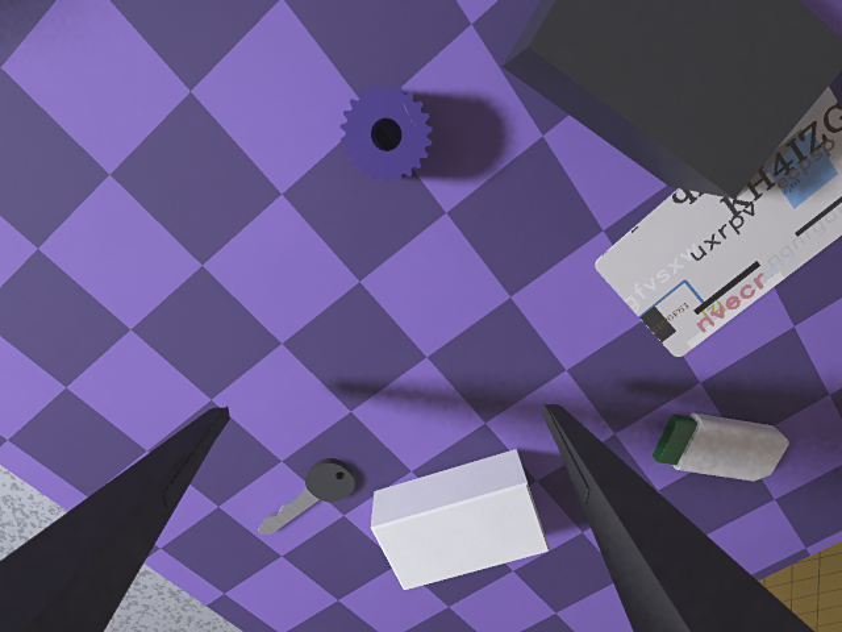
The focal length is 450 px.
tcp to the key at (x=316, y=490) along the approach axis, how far 23 mm
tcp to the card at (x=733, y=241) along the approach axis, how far 24 mm
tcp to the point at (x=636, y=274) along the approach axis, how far 24 mm
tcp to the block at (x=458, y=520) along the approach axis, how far 6 mm
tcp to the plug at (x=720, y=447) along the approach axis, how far 20 mm
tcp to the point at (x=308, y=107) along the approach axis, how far 23 mm
